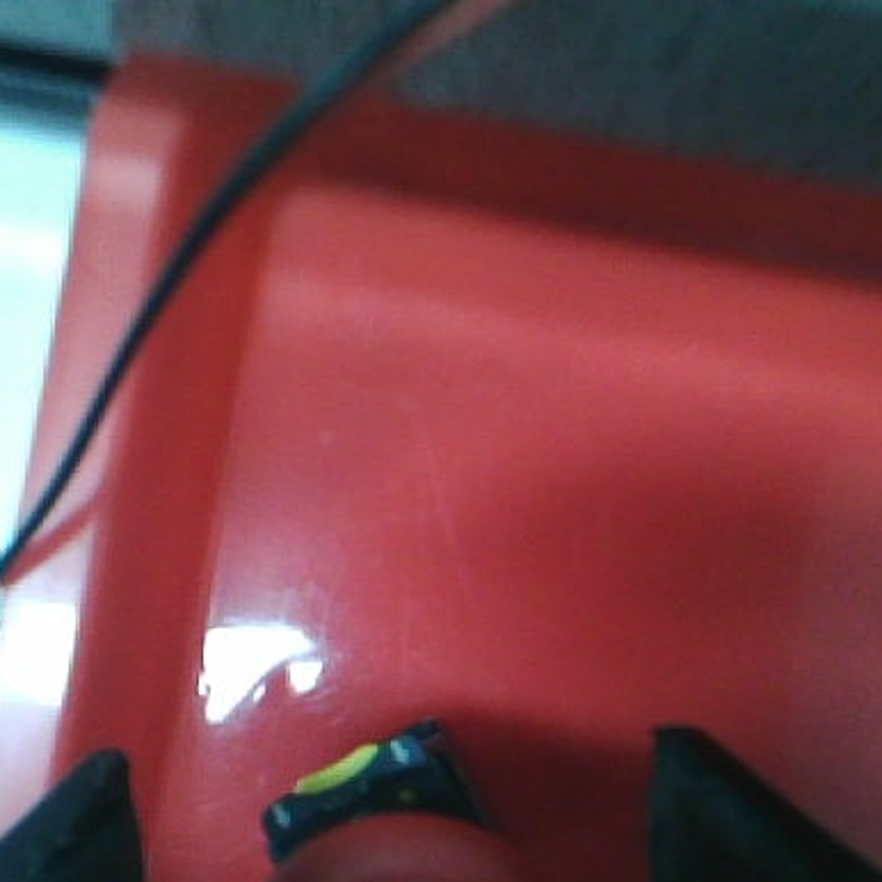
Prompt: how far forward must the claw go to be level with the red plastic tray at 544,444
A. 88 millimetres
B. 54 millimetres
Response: A

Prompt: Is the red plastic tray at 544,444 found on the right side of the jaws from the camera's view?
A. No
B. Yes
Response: B

